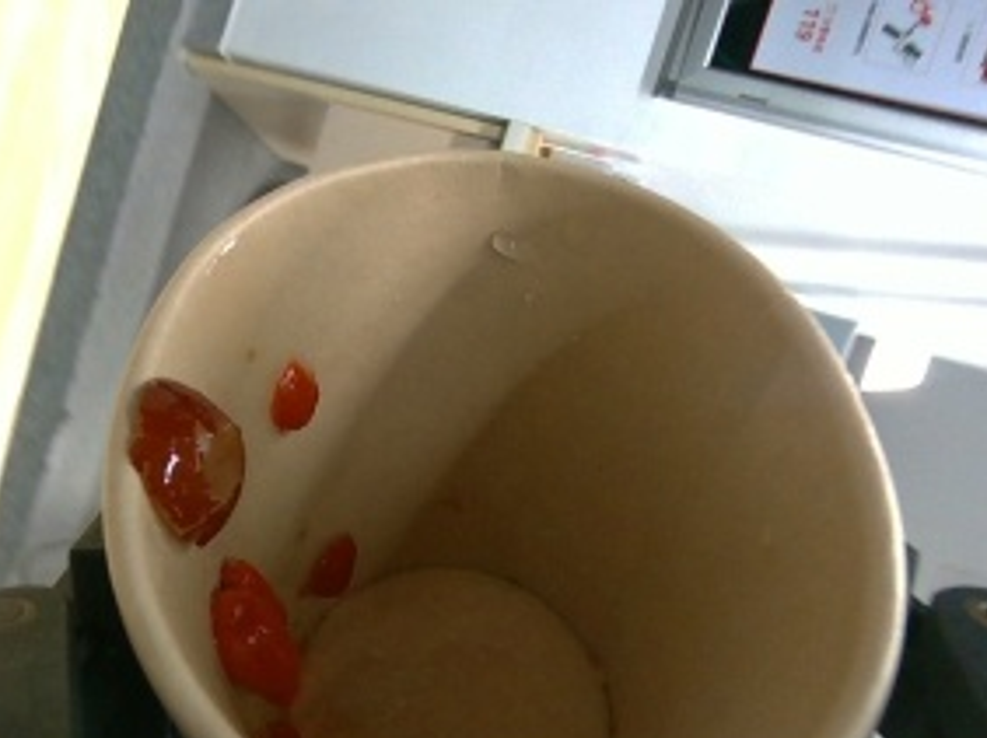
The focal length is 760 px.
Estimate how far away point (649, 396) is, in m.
0.116
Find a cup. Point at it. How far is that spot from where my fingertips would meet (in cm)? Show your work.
Where the fingertips would meet: pixel (449, 464), depth: about 11.2 cm
Cup: pixel (586, 379), depth: about 12.7 cm
Forward = object depth - fingertip depth = 12.7 - 11.2 = 1.5 cm
Right of the fingertips: about 2.4 cm
Down from the fingertips: about -1.3 cm
Distance = sqrt(forward^2 + right^2 + down^2) = sqrt(1.5^2 + 2.4^2 + (-1.3)^2) = 3.1 cm
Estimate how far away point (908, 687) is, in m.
0.071
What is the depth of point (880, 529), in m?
0.074
